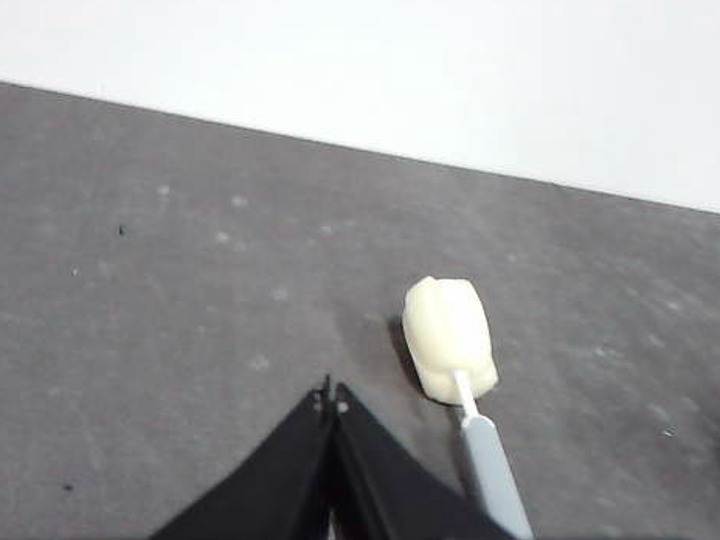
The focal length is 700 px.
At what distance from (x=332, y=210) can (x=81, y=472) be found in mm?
374

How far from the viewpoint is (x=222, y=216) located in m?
0.58

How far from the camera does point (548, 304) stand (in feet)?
1.98

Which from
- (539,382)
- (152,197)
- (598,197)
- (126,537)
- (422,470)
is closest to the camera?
(422,470)

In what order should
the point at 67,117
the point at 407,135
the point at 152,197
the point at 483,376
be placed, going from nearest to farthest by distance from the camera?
1. the point at 483,376
2. the point at 152,197
3. the point at 67,117
4. the point at 407,135

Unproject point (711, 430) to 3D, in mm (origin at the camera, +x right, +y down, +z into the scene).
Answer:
(244, 112, 504)

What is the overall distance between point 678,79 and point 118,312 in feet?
2.30

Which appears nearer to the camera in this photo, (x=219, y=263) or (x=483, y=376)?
(x=483, y=376)

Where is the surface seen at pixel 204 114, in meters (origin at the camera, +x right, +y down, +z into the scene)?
(-0.167, -0.167, 0.747)

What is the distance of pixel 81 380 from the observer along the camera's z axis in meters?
0.37

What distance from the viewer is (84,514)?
0.993ft

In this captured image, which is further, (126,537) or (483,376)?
(483,376)

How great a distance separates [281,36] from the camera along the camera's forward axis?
0.72 metres

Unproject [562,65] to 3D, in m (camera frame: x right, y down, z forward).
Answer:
(0.225, -0.228, 0.797)

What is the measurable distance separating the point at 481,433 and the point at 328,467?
0.969 feet

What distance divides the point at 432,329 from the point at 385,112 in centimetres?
41.1

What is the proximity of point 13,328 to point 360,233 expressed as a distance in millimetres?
311

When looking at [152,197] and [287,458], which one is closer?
[287,458]

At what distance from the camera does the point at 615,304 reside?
0.64m

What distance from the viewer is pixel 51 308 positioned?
41.5cm

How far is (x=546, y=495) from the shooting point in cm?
40.0

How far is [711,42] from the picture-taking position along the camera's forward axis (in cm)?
81.6

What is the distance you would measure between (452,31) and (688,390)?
428 millimetres
